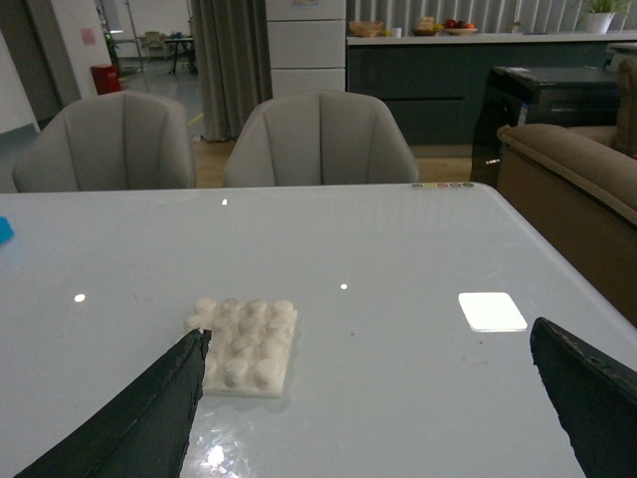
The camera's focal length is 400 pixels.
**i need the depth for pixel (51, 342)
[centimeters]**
46.1

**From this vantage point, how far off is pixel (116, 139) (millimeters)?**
1019

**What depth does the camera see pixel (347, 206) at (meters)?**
0.799

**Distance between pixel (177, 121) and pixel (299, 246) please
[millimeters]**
547

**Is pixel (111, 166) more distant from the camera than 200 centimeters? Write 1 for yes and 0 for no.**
0

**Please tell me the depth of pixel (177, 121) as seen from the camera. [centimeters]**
98.5

